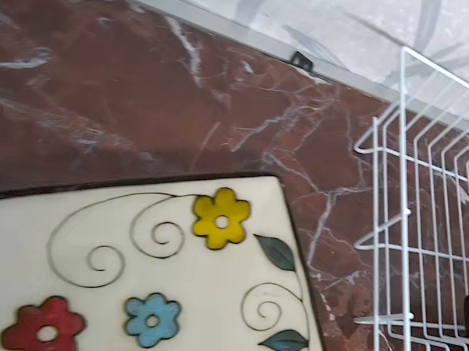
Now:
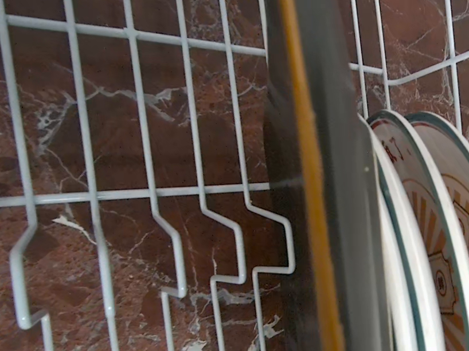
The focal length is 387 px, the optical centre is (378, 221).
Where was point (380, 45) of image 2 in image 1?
out of view
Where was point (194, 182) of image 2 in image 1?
[424, 321]
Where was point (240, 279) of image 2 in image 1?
out of view
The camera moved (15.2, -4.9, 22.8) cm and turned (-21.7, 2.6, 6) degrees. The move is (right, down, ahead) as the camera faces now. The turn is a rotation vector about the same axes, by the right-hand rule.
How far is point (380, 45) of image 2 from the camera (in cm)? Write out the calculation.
In image 1: out of view, so can't triangulate
Estimated depth ≈ 34.3 cm
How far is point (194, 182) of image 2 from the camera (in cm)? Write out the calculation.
In image 1: (424, 321)
Lens distortion: small, but non-square pixels can throw off triangulation
Estimated depth ≈ 24.4 cm
